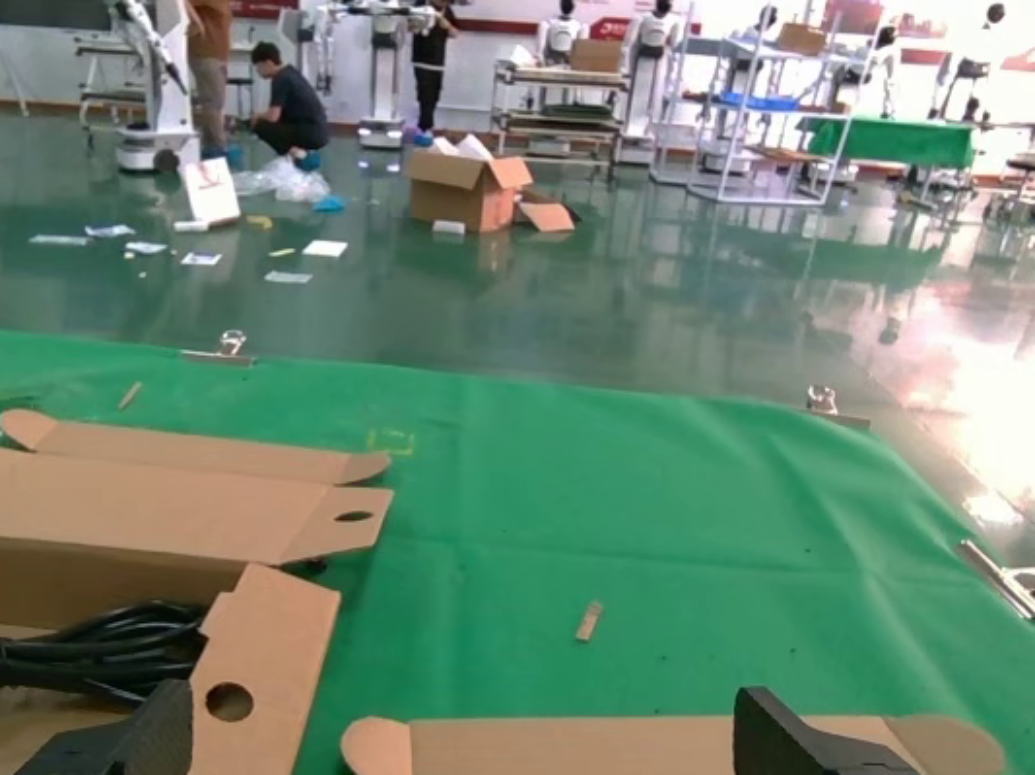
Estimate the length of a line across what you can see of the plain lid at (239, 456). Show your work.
Physical size ~ 29.5 cm
Endpoints: (2, 427), (379, 473)
Size in pixels = sqrt((379 - 2)**2 + (473 - 427)**2) = 380 px
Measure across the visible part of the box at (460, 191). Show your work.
Physical size ~ 56.1 cm
Endpoints: (412, 188), (513, 196)
Size in pixels = sqrt((513 - 412)**2 + (196 - 188)**2) = 101 px
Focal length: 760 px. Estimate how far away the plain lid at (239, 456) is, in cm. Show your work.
Depth = focal length * physical size / size in pixels = 760 * 29.5 / 380 = 59.0 cm
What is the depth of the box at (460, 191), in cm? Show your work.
Depth = focal length * physical size / size in pixels = 760 * 56.1 / 101 = 422.1 cm
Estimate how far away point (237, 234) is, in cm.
386.6
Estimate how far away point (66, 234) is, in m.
3.670
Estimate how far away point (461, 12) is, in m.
5.481
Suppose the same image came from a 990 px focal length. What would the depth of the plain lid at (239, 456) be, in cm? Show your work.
Depth = focal length * physical size / size in pixels = 990 * 29.5 / 380 = 76.9 cm
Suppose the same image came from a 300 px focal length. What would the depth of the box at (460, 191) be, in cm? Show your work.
Depth = focal length * physical size / size in pixels = 300 * 56.1 / 101 = 166.6 cm
